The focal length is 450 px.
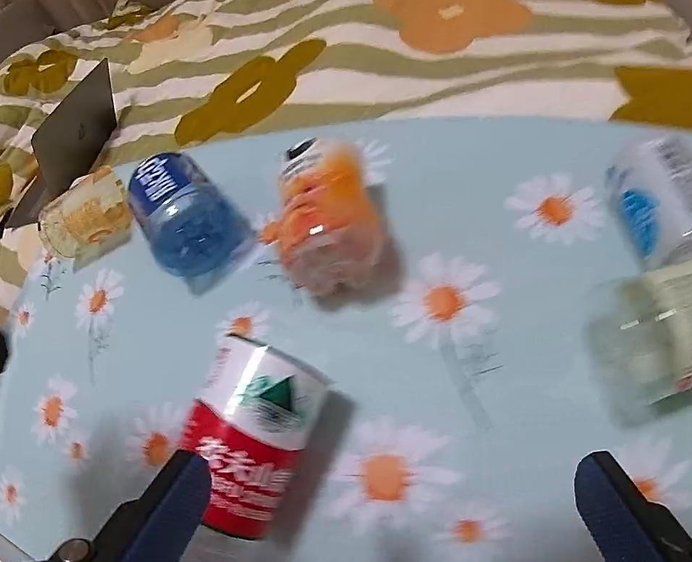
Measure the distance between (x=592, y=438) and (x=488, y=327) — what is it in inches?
3.32

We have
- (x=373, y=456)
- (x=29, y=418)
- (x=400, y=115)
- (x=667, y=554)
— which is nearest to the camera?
(x=667, y=554)

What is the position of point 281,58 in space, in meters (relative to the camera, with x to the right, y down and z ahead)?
(-0.126, -0.417, 0.750)

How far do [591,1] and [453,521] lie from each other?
897 mm

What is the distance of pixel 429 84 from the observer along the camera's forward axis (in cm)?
60.4

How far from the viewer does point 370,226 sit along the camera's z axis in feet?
0.780

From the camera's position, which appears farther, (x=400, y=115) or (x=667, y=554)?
(x=400, y=115)

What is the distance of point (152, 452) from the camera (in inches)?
10.18

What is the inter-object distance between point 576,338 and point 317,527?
175 millimetres

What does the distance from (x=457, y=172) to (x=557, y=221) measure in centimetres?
7.7

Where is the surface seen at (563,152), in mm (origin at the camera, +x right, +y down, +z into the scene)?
(151, -95, 279)

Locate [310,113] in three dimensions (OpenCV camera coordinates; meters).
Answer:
(-0.055, -0.246, 0.617)

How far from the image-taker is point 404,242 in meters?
0.278

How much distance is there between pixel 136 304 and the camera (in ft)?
1.062

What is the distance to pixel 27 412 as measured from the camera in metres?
0.314

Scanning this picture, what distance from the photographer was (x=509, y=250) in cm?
25.5

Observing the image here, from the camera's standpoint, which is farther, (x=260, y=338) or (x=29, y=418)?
(x=29, y=418)

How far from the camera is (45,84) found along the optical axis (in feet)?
3.095

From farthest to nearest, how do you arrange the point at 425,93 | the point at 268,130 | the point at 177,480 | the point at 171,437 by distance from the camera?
1. the point at 268,130
2. the point at 425,93
3. the point at 171,437
4. the point at 177,480

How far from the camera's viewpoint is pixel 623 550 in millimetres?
67

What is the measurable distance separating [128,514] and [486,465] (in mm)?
177

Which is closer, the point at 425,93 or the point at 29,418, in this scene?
the point at 29,418

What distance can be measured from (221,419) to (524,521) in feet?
0.510
